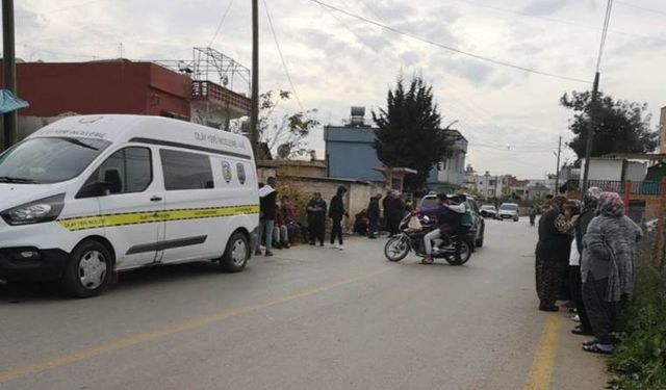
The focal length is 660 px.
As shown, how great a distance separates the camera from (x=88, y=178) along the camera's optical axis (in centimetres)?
848

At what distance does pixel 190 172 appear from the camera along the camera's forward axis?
10453 mm

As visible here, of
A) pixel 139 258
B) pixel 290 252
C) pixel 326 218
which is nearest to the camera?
pixel 139 258

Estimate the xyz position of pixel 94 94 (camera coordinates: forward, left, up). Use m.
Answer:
(22.69, 8.26, 3.49)

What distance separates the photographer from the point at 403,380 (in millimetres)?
5449

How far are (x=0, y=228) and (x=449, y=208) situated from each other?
9826mm

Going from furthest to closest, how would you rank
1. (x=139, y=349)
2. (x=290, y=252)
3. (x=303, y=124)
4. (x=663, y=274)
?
(x=303, y=124) > (x=290, y=252) > (x=663, y=274) > (x=139, y=349)

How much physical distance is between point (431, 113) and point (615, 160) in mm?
12213

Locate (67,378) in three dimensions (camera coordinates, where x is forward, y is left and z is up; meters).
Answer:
(5.12, 2.08, -1.43)

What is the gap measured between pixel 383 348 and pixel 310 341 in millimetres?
748

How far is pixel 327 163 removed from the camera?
1752 inches

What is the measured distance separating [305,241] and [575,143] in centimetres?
5021

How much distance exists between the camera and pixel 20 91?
23.7 metres

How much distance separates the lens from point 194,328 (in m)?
7.03

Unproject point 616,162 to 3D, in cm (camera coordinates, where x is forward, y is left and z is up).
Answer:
(3841, -1659, 189)

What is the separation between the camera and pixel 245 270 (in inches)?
479

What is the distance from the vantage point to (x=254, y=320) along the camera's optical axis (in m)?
7.55

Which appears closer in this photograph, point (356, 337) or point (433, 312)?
point (356, 337)

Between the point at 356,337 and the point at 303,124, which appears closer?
the point at 356,337

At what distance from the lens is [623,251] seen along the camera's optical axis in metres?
6.86

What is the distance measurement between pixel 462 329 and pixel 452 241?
749 cm

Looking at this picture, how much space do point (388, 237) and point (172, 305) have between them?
16.2 meters

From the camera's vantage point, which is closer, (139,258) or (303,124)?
(139,258)
